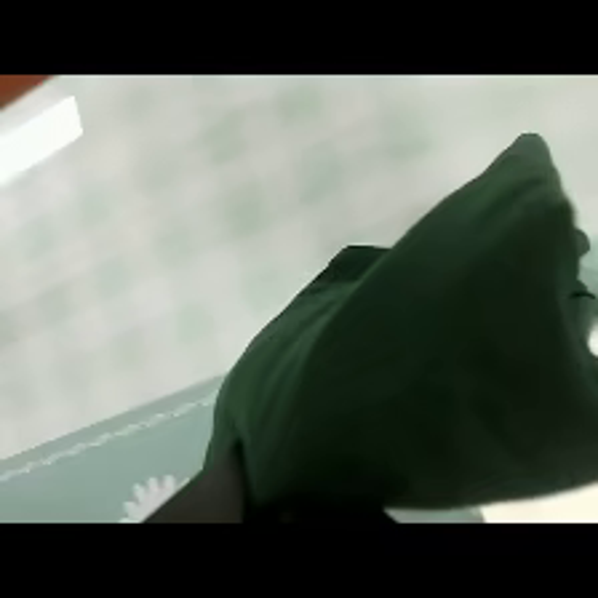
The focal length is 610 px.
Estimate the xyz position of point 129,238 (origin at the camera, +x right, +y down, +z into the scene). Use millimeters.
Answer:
(-137, -98, 644)

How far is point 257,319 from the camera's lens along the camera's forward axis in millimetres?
593

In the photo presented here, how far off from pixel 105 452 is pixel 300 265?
0.947 feet

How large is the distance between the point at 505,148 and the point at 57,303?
0.475m

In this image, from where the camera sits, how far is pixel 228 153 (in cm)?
60.2

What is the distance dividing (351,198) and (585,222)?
19.2 cm

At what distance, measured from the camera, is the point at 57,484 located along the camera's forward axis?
0.675 meters

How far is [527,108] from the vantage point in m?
0.494

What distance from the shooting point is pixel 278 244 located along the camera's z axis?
58.4cm

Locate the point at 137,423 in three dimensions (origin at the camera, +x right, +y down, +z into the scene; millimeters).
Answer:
(-128, 96, 642)

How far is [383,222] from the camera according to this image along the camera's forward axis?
54.7cm

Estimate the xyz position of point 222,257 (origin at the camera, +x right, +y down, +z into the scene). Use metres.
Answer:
(-0.036, -0.074, 0.606)

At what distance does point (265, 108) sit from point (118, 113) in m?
0.167

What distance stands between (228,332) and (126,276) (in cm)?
13.1

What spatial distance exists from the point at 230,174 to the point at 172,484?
0.316 meters

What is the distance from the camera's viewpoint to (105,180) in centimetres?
65.4

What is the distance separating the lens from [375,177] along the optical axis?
549mm

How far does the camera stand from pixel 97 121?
2.159 feet
